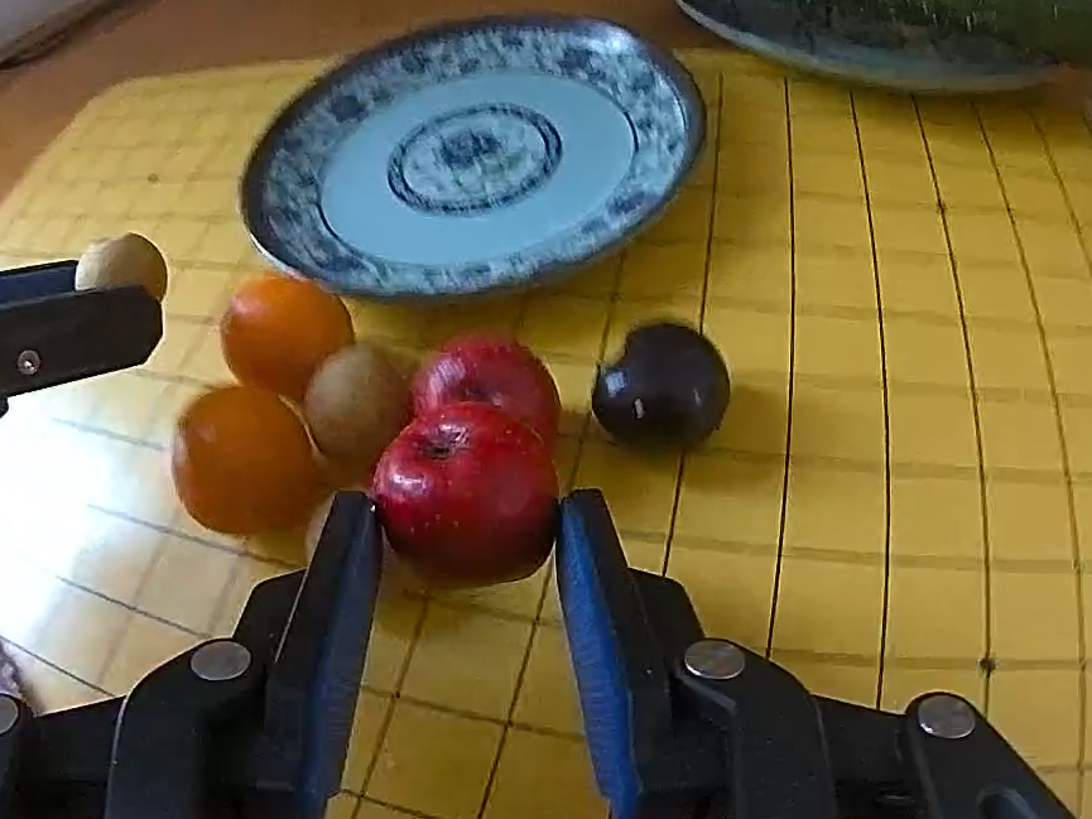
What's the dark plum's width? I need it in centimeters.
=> ~2.9 cm
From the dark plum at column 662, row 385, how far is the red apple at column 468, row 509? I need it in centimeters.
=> ~6.0 cm
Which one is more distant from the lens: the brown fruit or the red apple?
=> The brown fruit
